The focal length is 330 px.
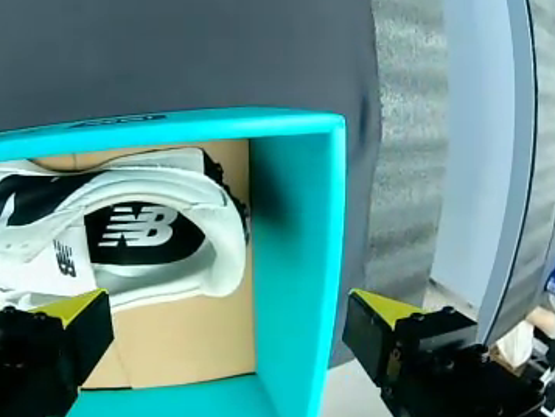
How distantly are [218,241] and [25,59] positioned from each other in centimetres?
21.8

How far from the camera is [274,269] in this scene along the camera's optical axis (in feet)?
0.82

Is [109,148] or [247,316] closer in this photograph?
[109,148]

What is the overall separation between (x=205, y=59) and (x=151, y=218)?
13.4cm

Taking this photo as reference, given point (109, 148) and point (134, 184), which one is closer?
point (109, 148)

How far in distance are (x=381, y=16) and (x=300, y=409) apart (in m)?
0.37

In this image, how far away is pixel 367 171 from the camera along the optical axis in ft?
1.08

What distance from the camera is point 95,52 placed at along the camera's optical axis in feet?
0.68

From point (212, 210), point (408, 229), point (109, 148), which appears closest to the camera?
point (109, 148)

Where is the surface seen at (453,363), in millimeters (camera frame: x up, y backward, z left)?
(-39, -68, -45)

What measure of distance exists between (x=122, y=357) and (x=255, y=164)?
0.789 feet

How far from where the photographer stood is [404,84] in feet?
1.05

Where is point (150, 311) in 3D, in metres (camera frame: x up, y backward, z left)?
(-0.101, -0.286, 0.117)

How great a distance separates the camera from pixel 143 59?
0.735ft

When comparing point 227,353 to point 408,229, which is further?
point 408,229

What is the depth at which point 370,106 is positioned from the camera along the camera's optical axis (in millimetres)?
309

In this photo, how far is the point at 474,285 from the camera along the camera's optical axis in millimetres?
681

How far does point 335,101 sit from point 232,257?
0.20 m

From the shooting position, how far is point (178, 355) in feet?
1.02

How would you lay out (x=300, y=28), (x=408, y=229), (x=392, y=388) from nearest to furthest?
(x=392, y=388)
(x=300, y=28)
(x=408, y=229)

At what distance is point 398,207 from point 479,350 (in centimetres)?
31.1

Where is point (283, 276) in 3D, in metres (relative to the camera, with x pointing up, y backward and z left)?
(-0.049, -0.233, -0.005)

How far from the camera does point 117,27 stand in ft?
0.68
